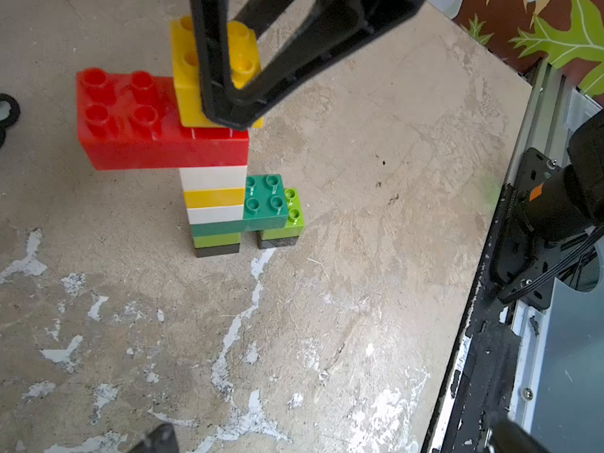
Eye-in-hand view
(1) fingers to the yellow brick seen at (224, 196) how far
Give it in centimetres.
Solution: 13.4
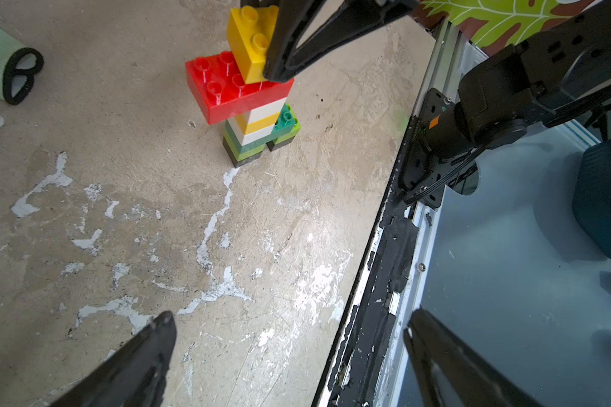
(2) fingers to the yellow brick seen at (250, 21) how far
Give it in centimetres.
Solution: 14.1
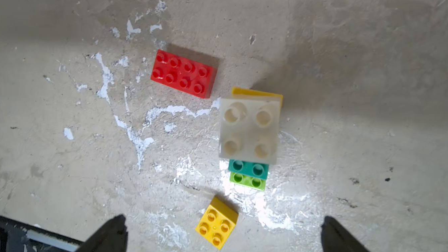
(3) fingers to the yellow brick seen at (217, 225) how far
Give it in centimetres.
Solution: 14.7
